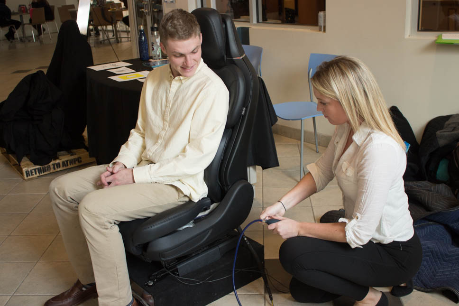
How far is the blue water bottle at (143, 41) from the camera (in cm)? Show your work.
Opposite edges: (141, 25), (144, 60)
Actual size ≈ 28.2 cm
Size in the image = √((144 − 141)² + (60 − 25)²) = 35 px
Focal length ≈ 440 px
Distance from the camera = focal length × actual size ÷ size in the image = 440 × 28.2 ÷ 35 = 354.5 cm
